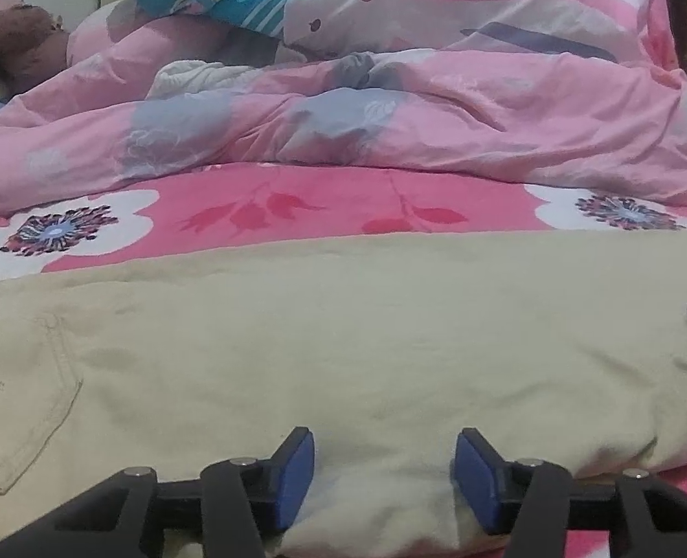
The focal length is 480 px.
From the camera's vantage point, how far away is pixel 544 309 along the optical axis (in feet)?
0.829

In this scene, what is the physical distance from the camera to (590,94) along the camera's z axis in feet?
1.952

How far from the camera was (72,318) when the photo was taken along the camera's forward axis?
0.226 metres

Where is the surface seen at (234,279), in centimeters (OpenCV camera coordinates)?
(-6.4, 0.0, 28.2)

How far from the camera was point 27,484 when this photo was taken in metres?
0.131

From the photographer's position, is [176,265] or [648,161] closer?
[176,265]

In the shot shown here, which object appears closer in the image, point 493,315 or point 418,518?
point 418,518

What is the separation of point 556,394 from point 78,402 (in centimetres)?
19.4

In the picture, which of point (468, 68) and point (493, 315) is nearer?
point (493, 315)

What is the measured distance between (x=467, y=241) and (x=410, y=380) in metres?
0.176

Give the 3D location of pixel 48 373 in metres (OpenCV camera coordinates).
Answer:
(-0.133, 0.038, 0.185)

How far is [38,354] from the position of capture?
0.638 feet

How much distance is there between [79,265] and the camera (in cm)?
34.8

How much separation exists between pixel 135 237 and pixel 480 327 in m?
0.313

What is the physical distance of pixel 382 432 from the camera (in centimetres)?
16.4

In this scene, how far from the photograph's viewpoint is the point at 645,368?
188 millimetres

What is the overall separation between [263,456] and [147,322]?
0.114 metres

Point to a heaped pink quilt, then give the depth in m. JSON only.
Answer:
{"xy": [445, 81], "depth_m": 0.640}
